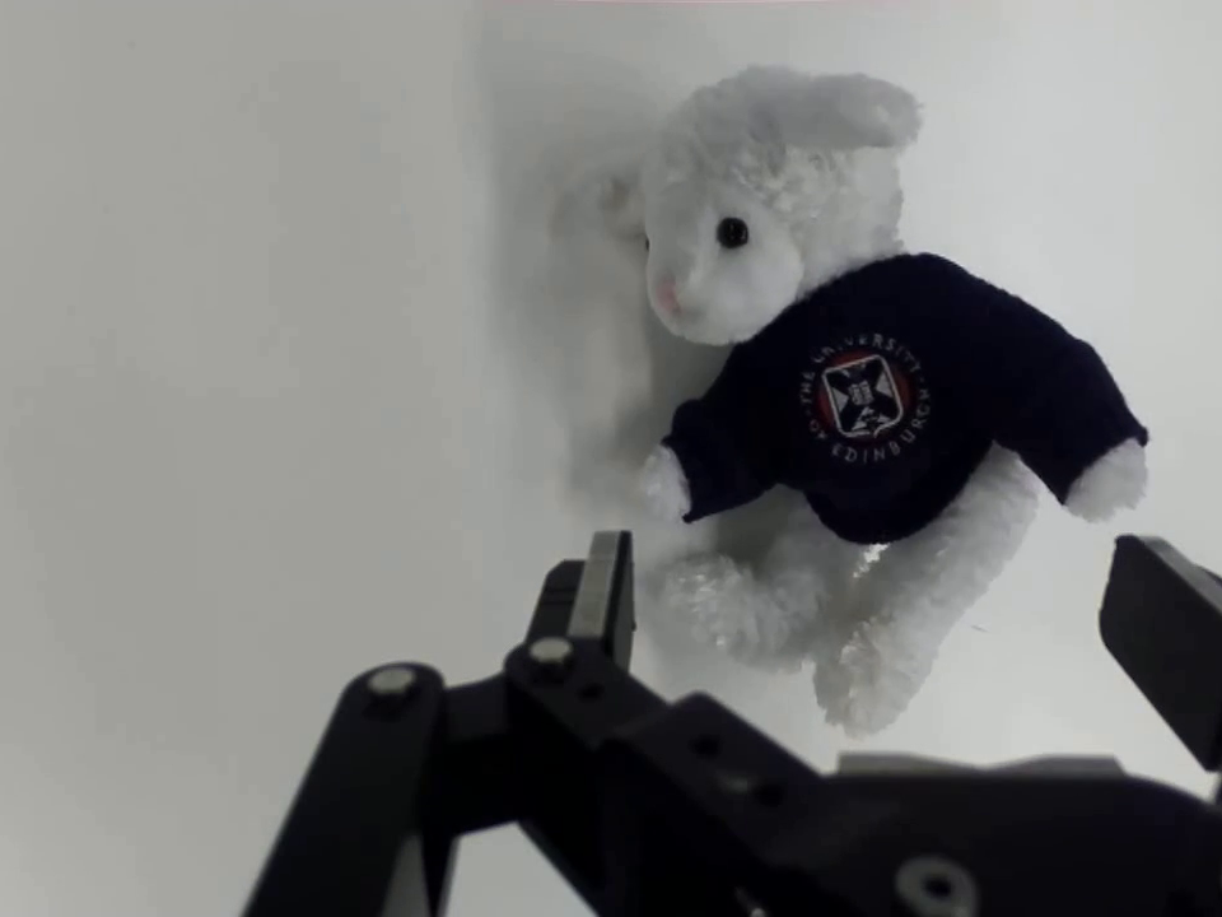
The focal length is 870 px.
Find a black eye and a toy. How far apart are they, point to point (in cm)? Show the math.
Black eye: pixel (732, 231), depth ≈ 33.4 cm
Toy: pixel (906, 396), depth ≈ 35.8 cm
Gap in the image plane ≈ 9.5 cm
Depth gap = 35.8 − 33.4 = 2.4 cm
Total distance = √(gap in the image plane² + depth gap²) = √(9.5² + 2.4²) = 9.8 cm
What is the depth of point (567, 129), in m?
0.40
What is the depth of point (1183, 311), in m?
0.49
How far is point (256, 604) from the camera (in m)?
0.41
